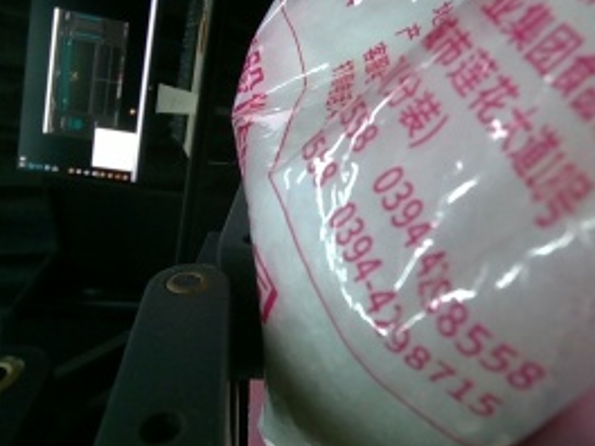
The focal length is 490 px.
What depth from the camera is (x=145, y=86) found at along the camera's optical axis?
1922mm

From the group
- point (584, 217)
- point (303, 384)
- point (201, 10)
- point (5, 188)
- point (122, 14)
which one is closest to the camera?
point (584, 217)

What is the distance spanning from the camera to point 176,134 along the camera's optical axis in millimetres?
1869

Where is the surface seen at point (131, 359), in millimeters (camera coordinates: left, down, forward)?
(21, 17, 64)

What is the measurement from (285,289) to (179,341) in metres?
0.018

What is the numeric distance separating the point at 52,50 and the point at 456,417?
2114 mm

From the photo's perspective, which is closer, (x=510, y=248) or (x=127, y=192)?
(x=510, y=248)

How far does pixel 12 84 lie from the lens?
220.9 cm

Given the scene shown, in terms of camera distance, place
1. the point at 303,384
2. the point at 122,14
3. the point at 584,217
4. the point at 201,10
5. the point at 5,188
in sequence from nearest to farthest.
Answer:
the point at 584,217, the point at 303,384, the point at 201,10, the point at 122,14, the point at 5,188

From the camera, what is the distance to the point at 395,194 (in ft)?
0.214

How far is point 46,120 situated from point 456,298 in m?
2.109

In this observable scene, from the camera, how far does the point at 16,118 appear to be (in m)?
2.244

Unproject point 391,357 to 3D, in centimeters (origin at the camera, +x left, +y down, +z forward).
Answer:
(-1.3, 1.8, 6.5)

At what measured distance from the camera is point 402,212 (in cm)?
6.4

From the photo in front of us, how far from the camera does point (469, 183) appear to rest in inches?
2.36

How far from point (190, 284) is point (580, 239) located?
57 mm

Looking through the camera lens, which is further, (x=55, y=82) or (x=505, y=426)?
(x=55, y=82)

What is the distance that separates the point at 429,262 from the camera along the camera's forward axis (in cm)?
6.2

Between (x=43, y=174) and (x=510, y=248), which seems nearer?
(x=510, y=248)

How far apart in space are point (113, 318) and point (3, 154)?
3.254ft

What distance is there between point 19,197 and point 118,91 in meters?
0.821

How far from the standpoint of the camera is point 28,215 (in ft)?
7.675

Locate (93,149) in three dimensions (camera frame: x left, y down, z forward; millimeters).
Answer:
(790, -287, 1939)
